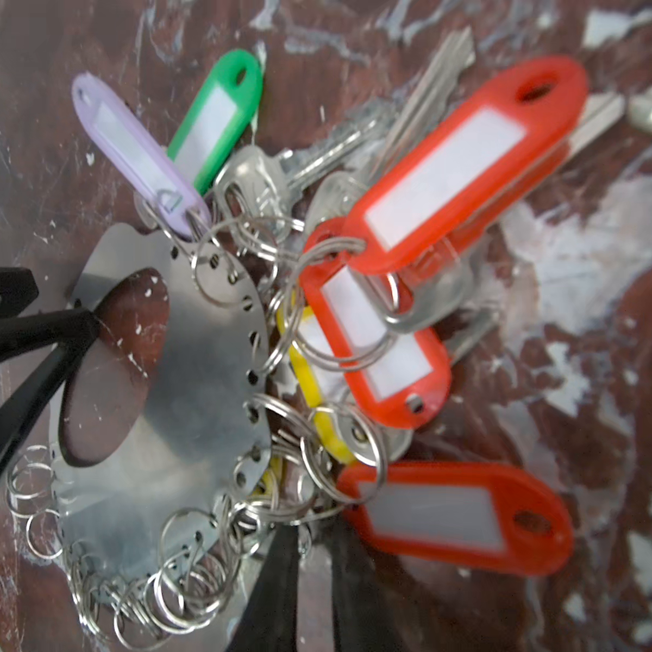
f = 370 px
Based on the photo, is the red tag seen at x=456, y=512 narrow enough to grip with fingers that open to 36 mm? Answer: Yes
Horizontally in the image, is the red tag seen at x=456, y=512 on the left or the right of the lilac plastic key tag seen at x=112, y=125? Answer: Right
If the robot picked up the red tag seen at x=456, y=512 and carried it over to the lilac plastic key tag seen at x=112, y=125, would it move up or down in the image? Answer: Up
